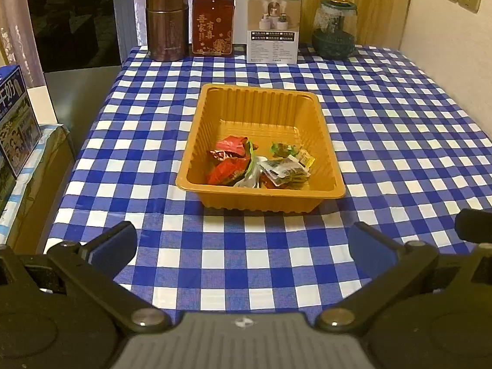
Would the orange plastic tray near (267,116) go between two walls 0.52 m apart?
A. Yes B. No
A
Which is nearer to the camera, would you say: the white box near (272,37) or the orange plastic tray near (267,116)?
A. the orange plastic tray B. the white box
A
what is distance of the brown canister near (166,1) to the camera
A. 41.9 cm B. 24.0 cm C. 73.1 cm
C
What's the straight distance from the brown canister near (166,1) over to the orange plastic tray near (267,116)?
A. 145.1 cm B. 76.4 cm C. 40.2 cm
C
